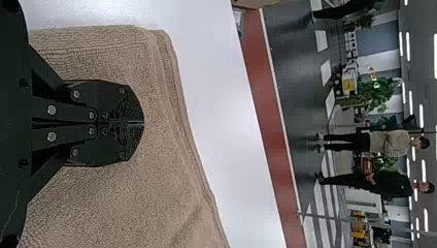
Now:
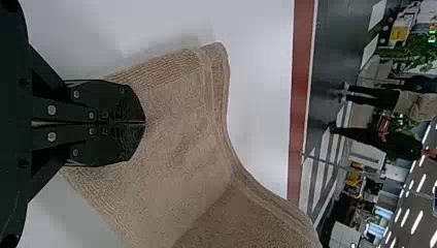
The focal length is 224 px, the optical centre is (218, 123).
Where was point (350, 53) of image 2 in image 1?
[314, 107]
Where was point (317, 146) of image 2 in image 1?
[312, 201]
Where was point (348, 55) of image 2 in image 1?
[312, 109]
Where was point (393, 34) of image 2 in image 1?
[344, 86]
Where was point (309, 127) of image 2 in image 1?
[298, 182]
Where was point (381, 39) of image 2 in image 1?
[337, 91]
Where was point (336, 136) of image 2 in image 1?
[327, 187]
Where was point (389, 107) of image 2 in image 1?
[365, 149]
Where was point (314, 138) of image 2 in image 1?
[307, 194]
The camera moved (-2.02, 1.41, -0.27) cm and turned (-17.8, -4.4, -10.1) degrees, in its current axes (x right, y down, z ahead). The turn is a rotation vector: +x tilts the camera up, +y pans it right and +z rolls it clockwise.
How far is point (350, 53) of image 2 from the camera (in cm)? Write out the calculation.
Same point in image 1: (314, 107)
Lens distortion: small
Without the rotation = (314, 107) rotated by (17.8, 4.4, 10.1) degrees = (350, 53)
Disparity in x = 350 - 350 = 0 px, too small to triangulate
Depth ≈ 456.1 cm
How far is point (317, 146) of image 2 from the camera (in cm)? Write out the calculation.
Same point in image 1: (312, 201)
Lens distortion: small
Without the rotation = (312, 201) rotated by (17.8, 4.4, 10.1) degrees = (317, 146)
Disparity in x = 317 - 317 = 0 px, too small to triangulate
Depth ≈ 427.8 cm
